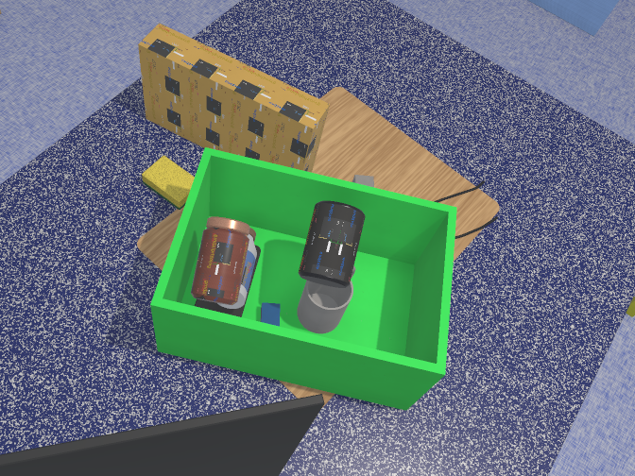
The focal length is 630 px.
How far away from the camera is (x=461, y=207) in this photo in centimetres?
114.7

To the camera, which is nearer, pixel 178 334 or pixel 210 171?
pixel 178 334

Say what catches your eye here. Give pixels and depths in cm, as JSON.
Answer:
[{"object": "mug", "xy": [327, 297], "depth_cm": 100.3}, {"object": "sponge", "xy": [168, 181], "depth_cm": 103.9}, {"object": "can", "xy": [332, 244], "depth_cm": 85.7}, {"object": "box", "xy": [227, 102], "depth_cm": 99.2}]

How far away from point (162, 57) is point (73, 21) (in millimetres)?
1749

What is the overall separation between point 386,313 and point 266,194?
271 millimetres

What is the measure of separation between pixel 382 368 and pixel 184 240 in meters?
0.315

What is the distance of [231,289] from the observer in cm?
85.0

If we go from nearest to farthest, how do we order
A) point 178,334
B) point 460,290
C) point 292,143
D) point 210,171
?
point 178,334 < point 210,171 < point 292,143 < point 460,290

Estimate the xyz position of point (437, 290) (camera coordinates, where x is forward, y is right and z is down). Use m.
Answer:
(0.883, 0.166, 0.073)

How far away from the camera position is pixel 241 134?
1.040 metres

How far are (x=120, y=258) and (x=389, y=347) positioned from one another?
0.449m

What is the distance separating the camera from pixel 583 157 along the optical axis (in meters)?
1.261

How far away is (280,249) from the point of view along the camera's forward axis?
103.7 cm

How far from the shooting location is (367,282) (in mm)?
1033

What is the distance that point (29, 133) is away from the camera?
7.075ft

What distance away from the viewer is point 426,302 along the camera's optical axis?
3.033 ft

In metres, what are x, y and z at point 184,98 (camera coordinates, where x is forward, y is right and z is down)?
(1.033, -0.221, -0.232)
